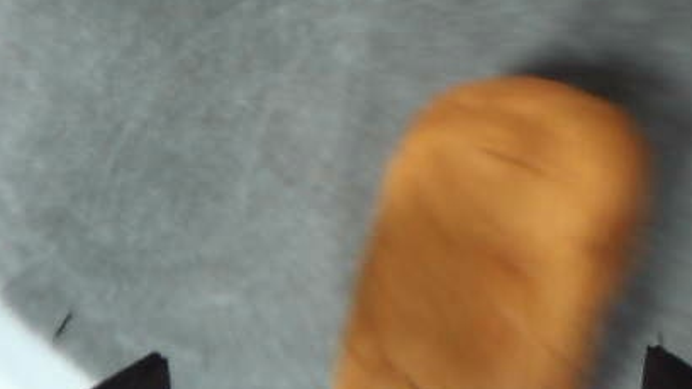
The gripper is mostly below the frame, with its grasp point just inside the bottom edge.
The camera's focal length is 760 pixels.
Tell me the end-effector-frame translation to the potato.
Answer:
14 millimeters right, 9 millimeters up, 11 millimeters forward
